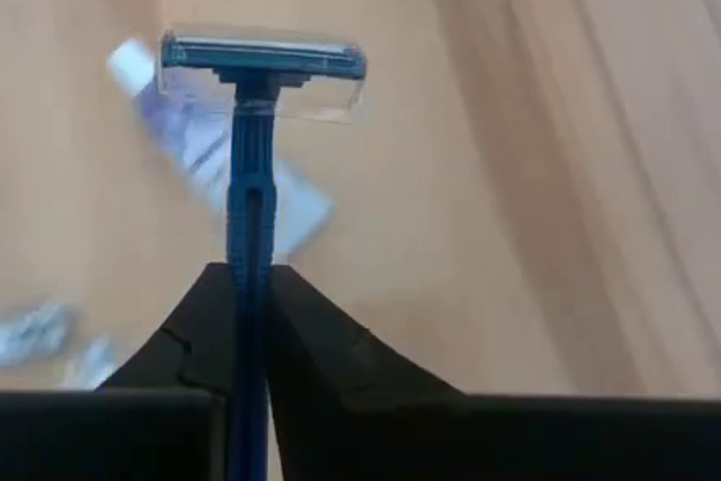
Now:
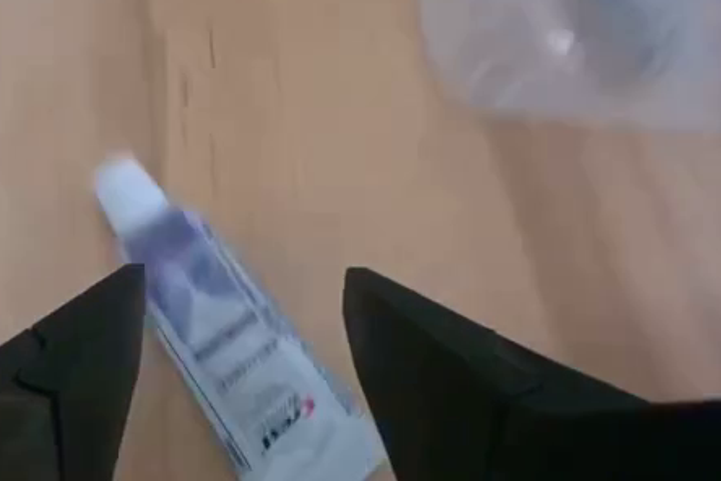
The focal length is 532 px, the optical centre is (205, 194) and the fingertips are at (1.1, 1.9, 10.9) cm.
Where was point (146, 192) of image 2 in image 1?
[143, 69]
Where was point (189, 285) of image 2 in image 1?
[181, 118]
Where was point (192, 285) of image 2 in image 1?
[183, 118]
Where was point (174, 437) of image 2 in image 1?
[191, 218]
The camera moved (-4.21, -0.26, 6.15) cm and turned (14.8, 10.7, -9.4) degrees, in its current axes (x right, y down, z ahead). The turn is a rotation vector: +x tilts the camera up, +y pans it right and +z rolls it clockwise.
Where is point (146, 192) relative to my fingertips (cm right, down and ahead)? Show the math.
In image 1: (143, 69)
Lens distortion: small
Corrected for the turn = (143, 69) rotated by (-14.8, -10.7, 9.4) degrees = (53, 190)
Shift in x = 53 - 146 = -93 px
Pixels from centre = 53 - 205 = -152 px
Depth = (focal length * move right - pixels from centre * move ahead) / shift = (532 * (-4.21) - (-152) * 6.15) / (-93) = (-2239.72 - (-934.8)) / (-93) = -1304.92 / (-93) = 14.0 cm
Right of the camera = (x - centre x) * depth / focal length = (146 - 205) * 14.0 / 532 = -1.6 cm
Down from the camera = (y - centre y) * depth / focal length = (192 - 194) * 14.0 / 532 = -0.1 cm
From the fingertips = (right, down, depth) - fingertips = (-1.6, -0.1, 14.0) - (1.1, 1.9, 10.9) = (-2.7, -2.0, 3.1) cm
Between the fingers? no
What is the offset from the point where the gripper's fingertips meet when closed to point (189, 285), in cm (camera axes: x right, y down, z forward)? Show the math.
In image 1: (181, 118)
Lens distortion: small
Corrected for the turn = (181, 118) rotated by (-14.8, -10.7, 9.4) degrees = (81, 245)
Shift in x = 81 - 189 = -108 px
Pixels from centre = 81 - 205 = -124 px
Depth = (focal length * move right - pixels from centre * move ahead) / shift = (532 * (-4.21) - (-124) * 6.15) / (-108) = (-2239.72 - (-762.6)) / (-108) = -1477.12 / (-108) = 13.7 cm
Right of the camera = (x - centre x) * depth / focal length = (189 - 205) * 13.7 / 532 = -0.4 cm
Down from the camera = (y - centre y) * depth / focal length = (285 - 194) * 13.7 / 532 = 2.3 cm
From the fingertips = (right, down, depth) - fingertips = (-0.4, 2.3, 13.7) - (1.1, 1.9, 10.9) = (-1.5, 0.4, 2.8) cm
Between the fingers? no
